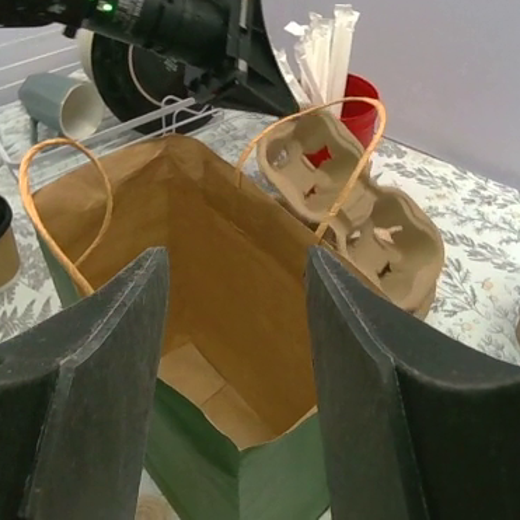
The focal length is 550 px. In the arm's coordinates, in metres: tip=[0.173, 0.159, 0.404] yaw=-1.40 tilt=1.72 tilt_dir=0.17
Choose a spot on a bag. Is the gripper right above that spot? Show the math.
Bag: at (234, 453)
Going straight down, the gripper lands at: (246, 462)
Gap right in the picture ≈ -0.005 m
Gap up in the picture ≈ 0.002 m
Picture right, in the arm's axes = (cos(yaw), sin(yaw)) = (cos(-1.40), sin(-1.40)) = (0.170, -0.985)
Picture up, in the arm's axes = (-sin(yaw), cos(yaw)) = (0.985, 0.170)
Move = gap right · picture right + gap up · picture up = -0.005 · (0.170, -0.985) + 0.002 · (0.985, 0.170) = (0.001, 0.005) m
Target = tip + move = (0.173, 0.159) + (0.001, 0.005) = (0.174, 0.164) m
Length of the move = √(0.001² + 0.005²) = 0.005 m
Lined up (within 0.02 m)? 0.005 < 0.02, so yes
